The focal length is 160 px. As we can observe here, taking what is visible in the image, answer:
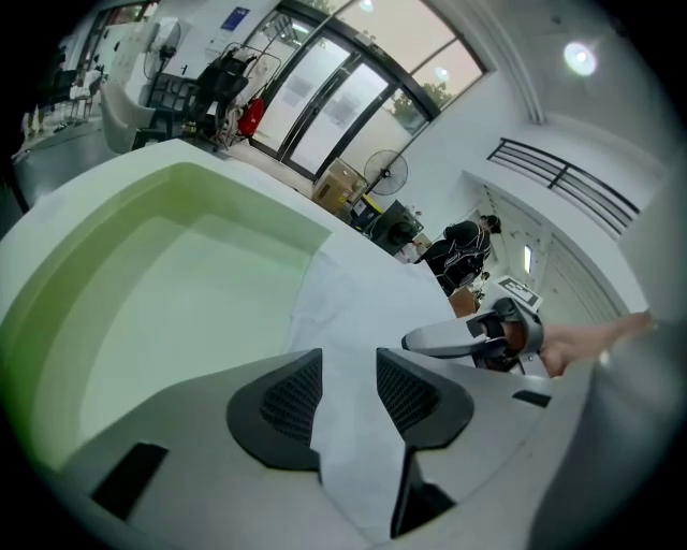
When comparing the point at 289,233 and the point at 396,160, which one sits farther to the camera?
the point at 396,160

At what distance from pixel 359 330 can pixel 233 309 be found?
0.144 metres

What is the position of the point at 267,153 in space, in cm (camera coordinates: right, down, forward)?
(-139.9, -214.4, 233.0)

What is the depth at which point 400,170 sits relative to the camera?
2498 mm

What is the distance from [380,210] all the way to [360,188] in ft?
1.730

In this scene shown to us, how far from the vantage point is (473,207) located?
3265 millimetres

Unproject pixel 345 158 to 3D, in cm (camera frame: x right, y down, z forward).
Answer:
(-3.0, -212.9, 263.5)

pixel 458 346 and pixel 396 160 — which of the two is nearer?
pixel 458 346

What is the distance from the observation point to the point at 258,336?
121 mm

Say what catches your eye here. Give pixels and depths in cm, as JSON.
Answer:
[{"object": "paper", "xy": [365, 313], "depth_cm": 22.8}]

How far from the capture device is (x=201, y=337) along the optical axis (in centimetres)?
9.0

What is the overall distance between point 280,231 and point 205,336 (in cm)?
13.9

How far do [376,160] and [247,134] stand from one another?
85.31 inches

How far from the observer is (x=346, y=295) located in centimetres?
22.8

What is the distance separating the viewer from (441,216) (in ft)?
11.083

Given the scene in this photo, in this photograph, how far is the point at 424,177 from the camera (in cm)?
277.7

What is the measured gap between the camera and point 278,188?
30.0 cm

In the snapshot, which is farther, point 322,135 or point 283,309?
point 322,135
